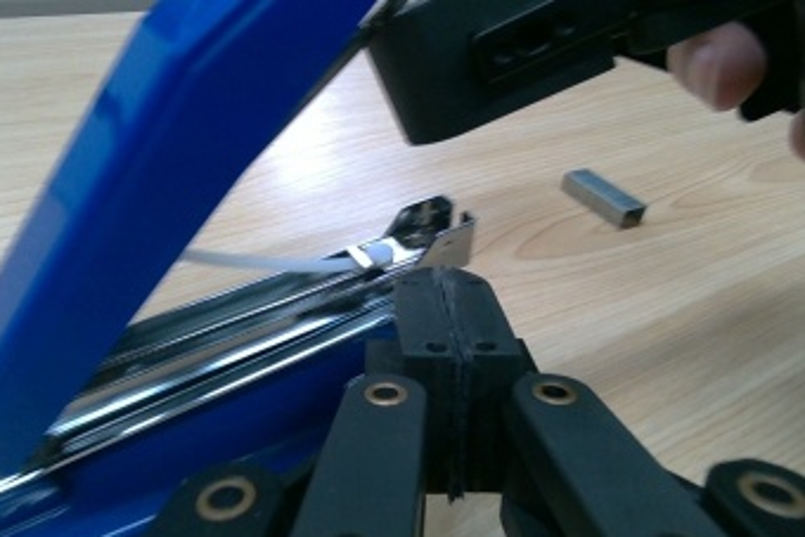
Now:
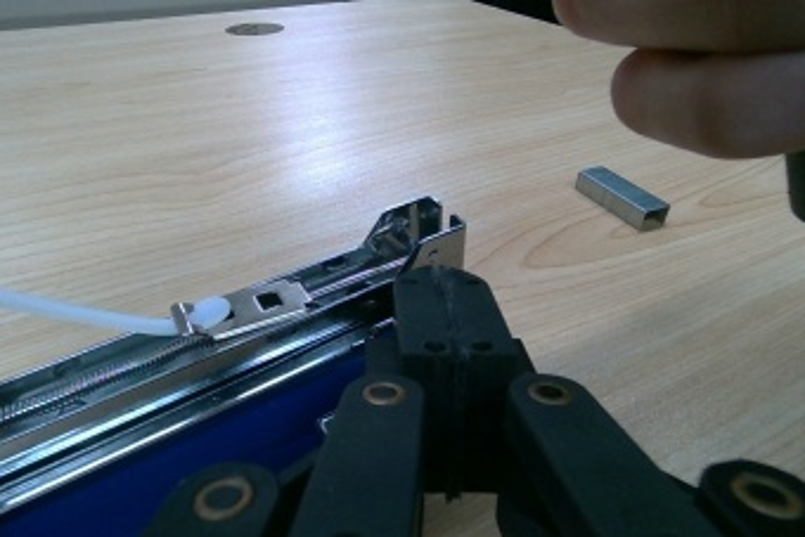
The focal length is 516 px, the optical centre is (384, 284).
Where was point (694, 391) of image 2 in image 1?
[665, 367]
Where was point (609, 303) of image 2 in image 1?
[592, 292]
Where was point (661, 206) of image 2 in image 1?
[638, 207]
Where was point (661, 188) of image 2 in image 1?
[639, 190]
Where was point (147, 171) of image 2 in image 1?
hidden
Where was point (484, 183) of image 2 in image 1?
[478, 181]
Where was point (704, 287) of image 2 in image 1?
[675, 279]
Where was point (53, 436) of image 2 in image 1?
[125, 390]
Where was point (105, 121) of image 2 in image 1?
hidden
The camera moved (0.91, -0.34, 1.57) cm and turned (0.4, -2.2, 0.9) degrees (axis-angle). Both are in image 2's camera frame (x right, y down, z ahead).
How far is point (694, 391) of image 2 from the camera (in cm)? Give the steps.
Same point in image 1: (665, 367)
Lens distortion: small
Without the rotation = (665, 367) rotated by (-0.4, 2.2, -0.9) degrees = (693, 368)
Parallax in y = 368 - 391 = -23 px
Pixels from centre = 368 - 284 = 84 px
Depth = (focal length * move down - pixels from centre * move ahead) / parallax = (516 * (-0.34) - 84 * 1.57) / (-23) = (-175.44 - 131.88) / (-23) = -307.32 / (-23) = 13.4 cm
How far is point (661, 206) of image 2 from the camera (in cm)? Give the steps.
Same point in image 1: (638, 207)
Lens distortion: small
Without the rotation = (638, 207) rotated by (-0.4, 2.2, -0.9) degrees = (662, 205)
Parallax in x = 662 - 661 = 1 px, too small to triangulate
Depth by eye ≈ 18.3 cm
